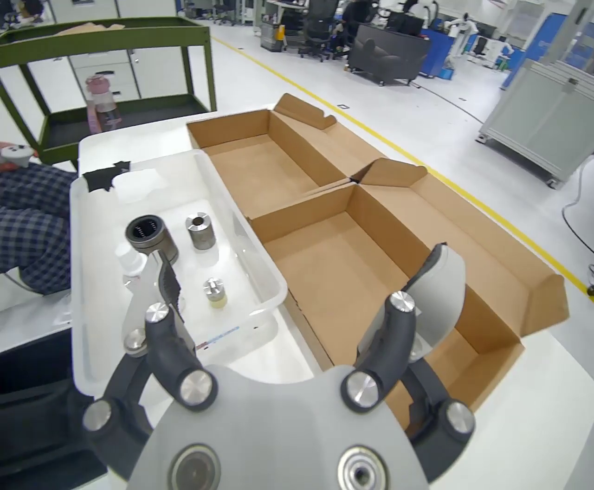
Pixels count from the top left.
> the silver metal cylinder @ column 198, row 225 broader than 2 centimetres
Yes.
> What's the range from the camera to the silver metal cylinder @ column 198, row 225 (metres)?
0.353 metres.
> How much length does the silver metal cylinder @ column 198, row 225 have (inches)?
2.4 inches.
